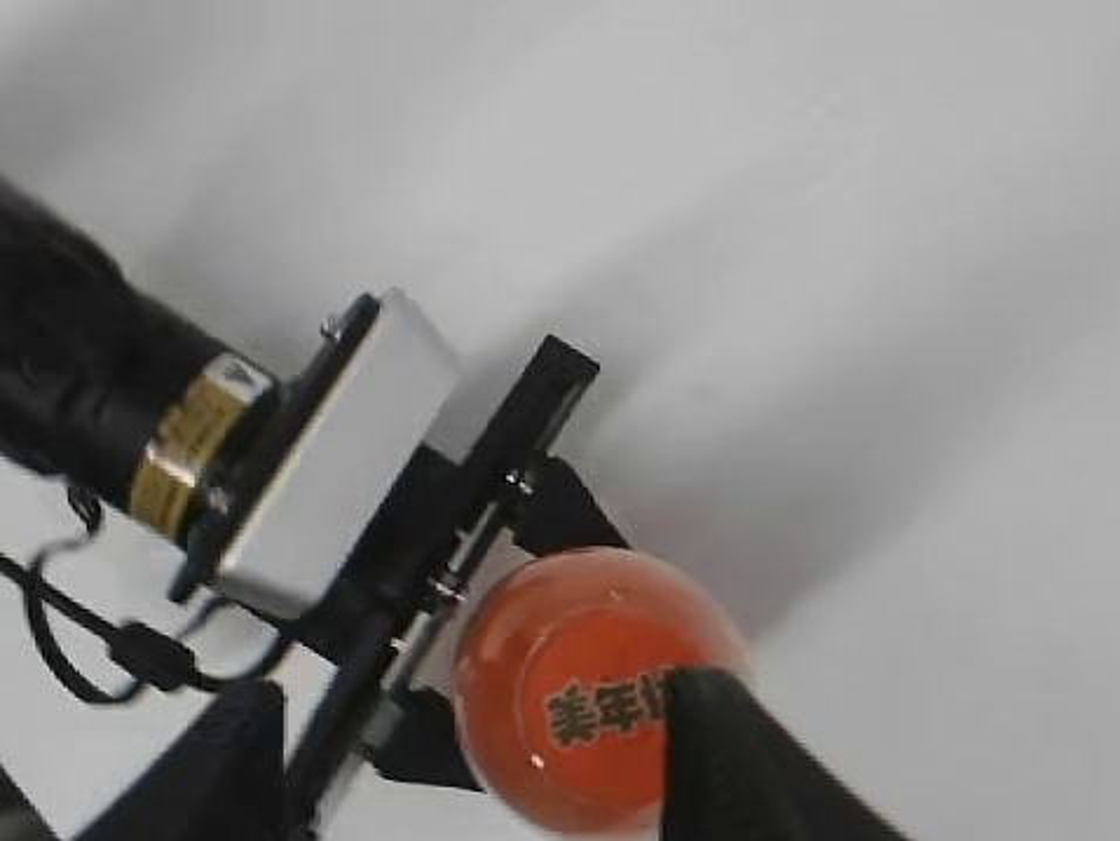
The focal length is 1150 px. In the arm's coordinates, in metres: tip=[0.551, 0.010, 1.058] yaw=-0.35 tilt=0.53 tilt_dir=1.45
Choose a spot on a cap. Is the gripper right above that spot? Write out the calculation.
Cap: at (586, 699)
Spot straight below the gripper: (522, 715)
Error right in the picture ≈ 0.009 m
Error up in the picture ≈ 0.003 m
Picture right, in the arm's axes = (cos(yaw), sin(yaw)) = (cos(-0.35), sin(-0.35)) = (0.939, -0.343)
Picture up, in the arm's axes = (-sin(yaw), cos(yaw)) = (0.343, 0.939)
Move = error right × picture right + error up × picture up = 0.009 × (0.939, -0.343) + 0.003 × (0.343, 0.939) = (0.009, 0.000) m
New position = tip + move = (0.551, 0.010) + (0.009, 0.000) = (0.560, 0.010) m
Length of the move = √(0.009² + 0.000²) = 0.009 m
Lined up (within 0.02 m)? 0.009 < 0.02, so yes
